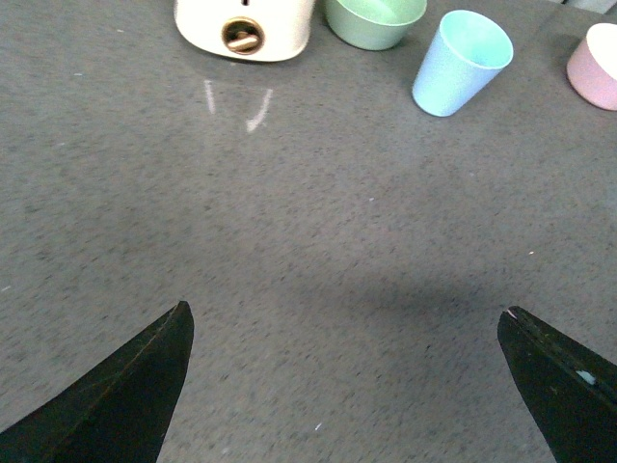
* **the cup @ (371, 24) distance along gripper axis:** 383mm
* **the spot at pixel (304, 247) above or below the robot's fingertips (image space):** Above
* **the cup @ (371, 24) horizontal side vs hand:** Right
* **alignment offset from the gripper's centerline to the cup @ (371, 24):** Right by 59mm / up by 62mm
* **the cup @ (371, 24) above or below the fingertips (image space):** Above
